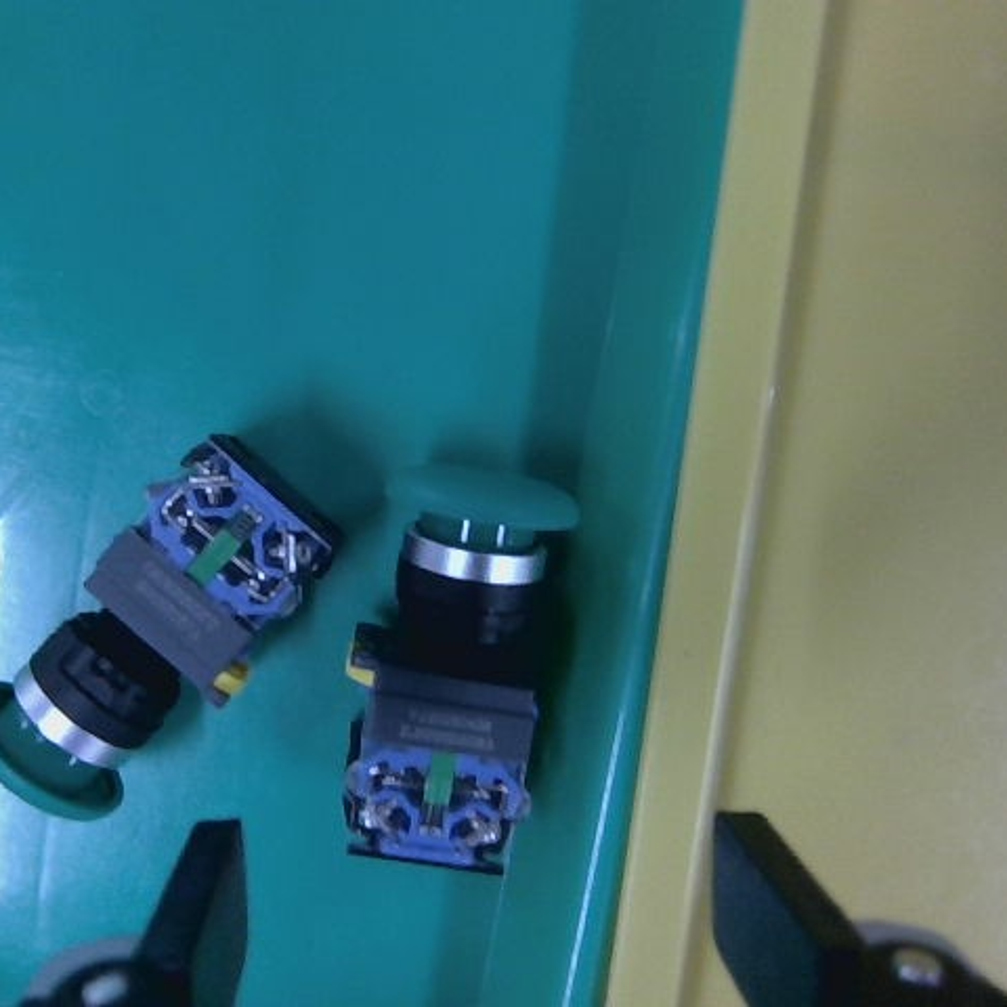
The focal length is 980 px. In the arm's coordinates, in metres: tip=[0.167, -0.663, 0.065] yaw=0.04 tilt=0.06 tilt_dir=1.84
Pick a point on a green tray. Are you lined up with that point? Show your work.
Green tray: pixel (47, 242)
Going straight down, the gripper lands at: (464, 781)
Gap right in the picture ≈ -0.087 m
Gap up in the picture ≈ 0.114 m
Picture right, in the arm's axes = (cos(yaw), sin(yaw)) = (cos(0.04), sin(0.04)) = (0.999, 0.040)
Picture up, in the arm's axes = (-sin(yaw), cos(yaw)) = (-0.040, 0.999)
Move = gap right × picture right + gap up × picture up = -0.087 × (0.999, 0.040) + 0.114 × (-0.040, 0.999) = (-0.091, 0.110) m
Goal = tip + move = (0.167, -0.663) + (-0.091, 0.110) = (0.076, -0.553) m
Length of the move = √((-0.091)² + 0.110²) = 0.143 m
Lined up (within 0.02 m)? 0.143 ≥ 0.02, so no
